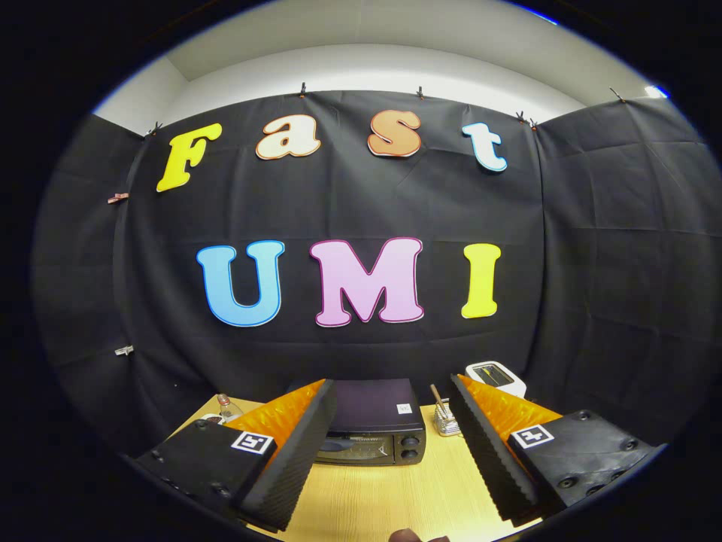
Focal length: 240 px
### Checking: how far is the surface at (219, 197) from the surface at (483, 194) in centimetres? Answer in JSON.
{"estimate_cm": 90.9}

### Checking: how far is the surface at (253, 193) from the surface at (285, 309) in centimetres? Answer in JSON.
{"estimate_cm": 43.0}

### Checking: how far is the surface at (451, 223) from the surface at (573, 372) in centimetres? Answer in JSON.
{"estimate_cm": 84.2}

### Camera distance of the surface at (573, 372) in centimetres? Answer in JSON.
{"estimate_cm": 58.0}

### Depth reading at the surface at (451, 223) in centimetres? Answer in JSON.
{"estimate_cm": 72.6}

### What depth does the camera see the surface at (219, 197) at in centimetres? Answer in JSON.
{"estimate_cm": 68.3}

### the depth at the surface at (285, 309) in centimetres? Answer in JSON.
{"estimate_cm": 71.5}

